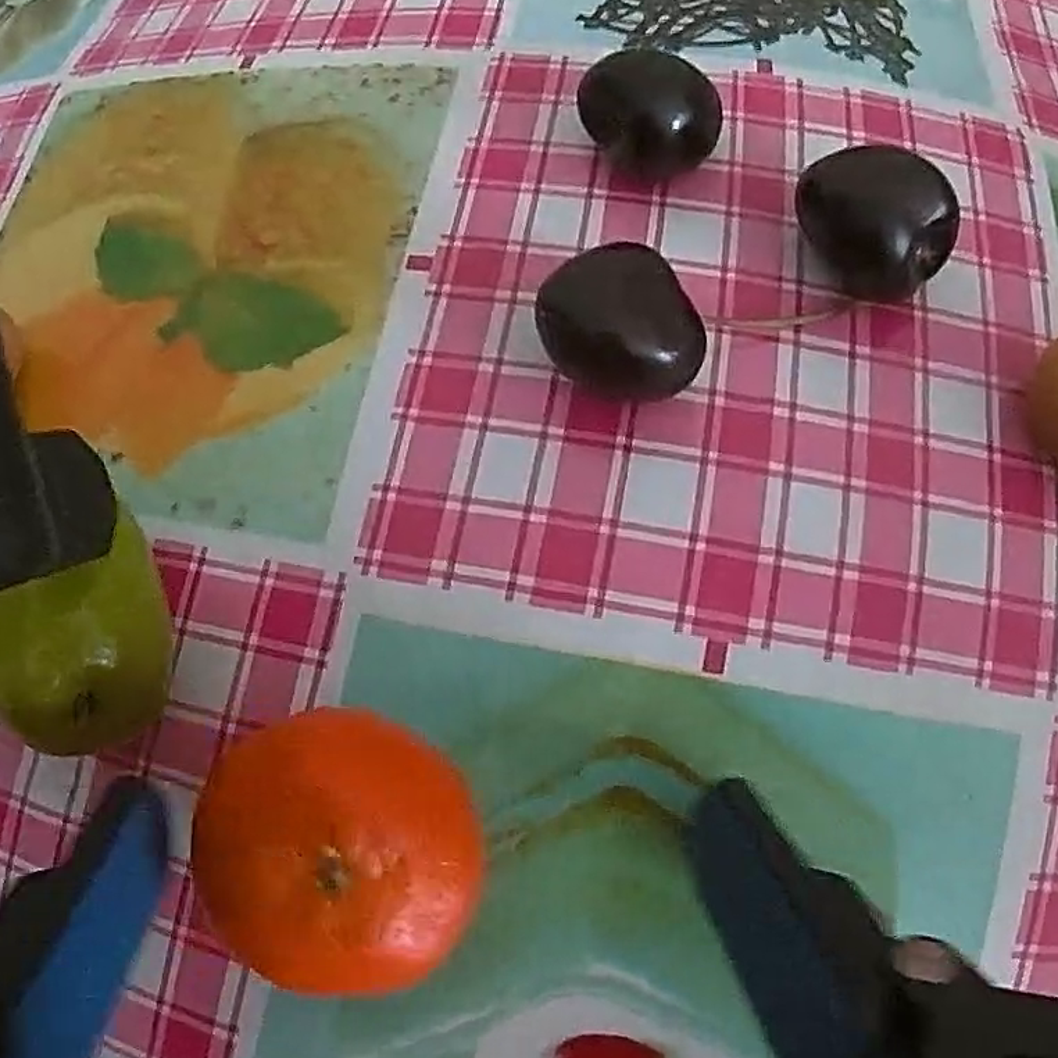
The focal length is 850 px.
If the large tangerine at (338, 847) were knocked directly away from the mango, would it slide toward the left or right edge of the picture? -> Right.
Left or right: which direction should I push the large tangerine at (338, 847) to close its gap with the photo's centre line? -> Right.
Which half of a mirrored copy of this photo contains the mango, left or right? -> Right.
